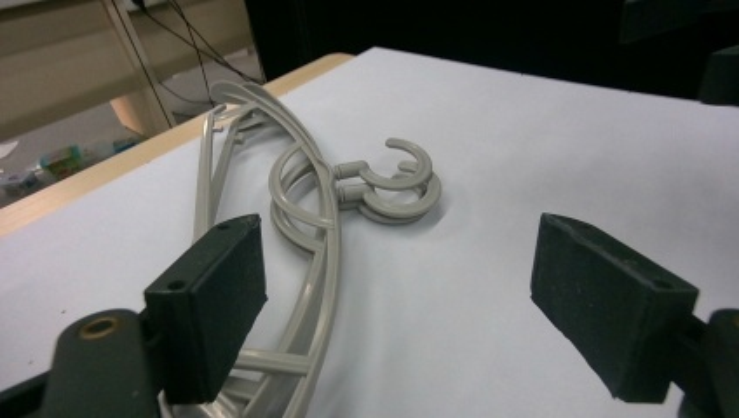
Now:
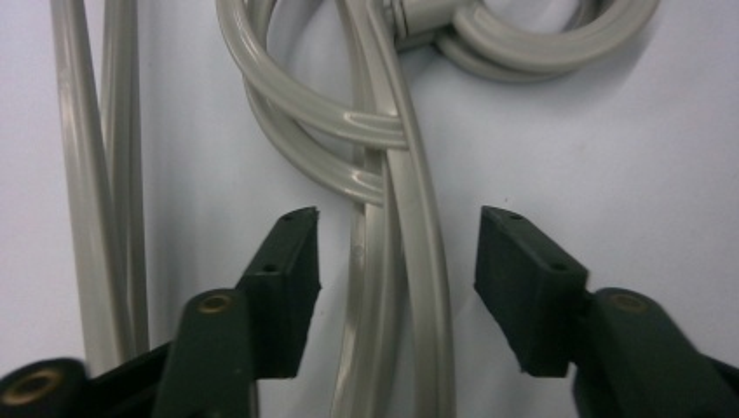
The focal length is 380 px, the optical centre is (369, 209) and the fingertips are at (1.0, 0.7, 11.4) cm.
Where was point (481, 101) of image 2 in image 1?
[375, 231]
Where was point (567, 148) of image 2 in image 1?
[408, 249]
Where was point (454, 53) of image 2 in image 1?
[365, 211]
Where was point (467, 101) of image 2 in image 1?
[369, 231]
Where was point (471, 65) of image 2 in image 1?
[372, 216]
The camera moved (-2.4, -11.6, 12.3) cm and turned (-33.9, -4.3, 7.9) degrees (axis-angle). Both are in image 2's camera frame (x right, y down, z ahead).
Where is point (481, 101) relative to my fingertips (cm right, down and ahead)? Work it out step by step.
In image 1: (375, 231)
Lens distortion: small
Without the rotation = (375, 231) rotated by (33.9, 4.3, -7.9) degrees = (393, -19)
Disparity in y = -19 - 101 = -120 px
Pixels from centre = -19 - 209 = -228 px
Depth = (focal length * move down - pixels from centre * move ahead) / disparity = (380 * (-11.6) - (-228) * 12.3) / (-120) = (-4408 - (-2804.4)) / (-120) = -1603.6 / (-120) = 13.4 cm
Right of the camera = (x - centre x) * depth / focal length = (481 - 369) * 13.4 / 380 = 3.9 cm
Down from the camera = (y - centre y) * depth / focal length = (101 - 209) * 13.4 / 380 = -3.8 cm
From the fingertips = (right, down, depth) - fingertips = (3.9, -3.8, 13.4) - (1.0, 0.7, 11.4) = (2.9, -4.5, 2.0) cm
Between the fingers? no
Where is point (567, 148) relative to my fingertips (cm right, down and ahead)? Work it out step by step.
In image 1: (408, 249)
Lens distortion: small
Without the rotation = (408, 249) rotated by (33.9, 4.3, -7.9) degrees = (433, -2)
Disparity in y = -2 - 148 = -150 px
Pixels from centre = -2 - 209 = -211 px
Depth = (focal length * move down - pixels from centre * move ahead) / disparity = (380 * (-11.6) - (-211) * 12.3) / (-150) = (-4408 - (-2595.3)) / (-150) = -1812.7 / (-150) = 12.1 cm
Right of the camera = (x - centre x) * depth / focal length = (567 - 369) * 12.1 / 380 = 6.3 cm
Down from the camera = (y - centre y) * depth / focal length = (148 - 209) * 12.1 / 380 = -1.9 cm
From the fingertips = (right, down, depth) - fingertips = (6.3, -1.9, 12.1) - (1.0, 0.7, 11.4) = (5.3, -2.6, 0.7) cm
Between the fingers? no
